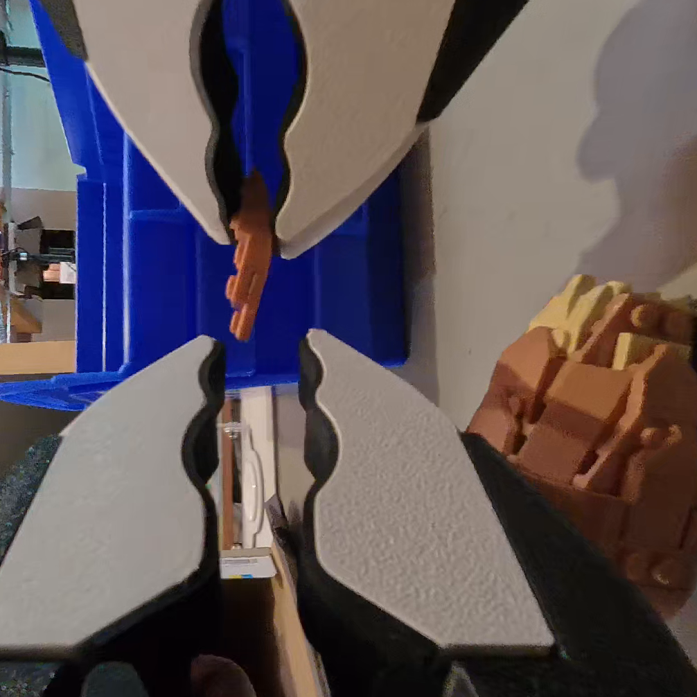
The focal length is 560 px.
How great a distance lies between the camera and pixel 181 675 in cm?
7.2

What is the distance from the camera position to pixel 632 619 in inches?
2.76

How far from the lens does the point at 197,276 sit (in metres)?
0.219

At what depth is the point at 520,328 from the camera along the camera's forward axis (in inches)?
7.75

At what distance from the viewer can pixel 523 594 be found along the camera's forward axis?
7.1 centimetres

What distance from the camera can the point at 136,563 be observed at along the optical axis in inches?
2.64

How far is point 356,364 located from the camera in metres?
0.115
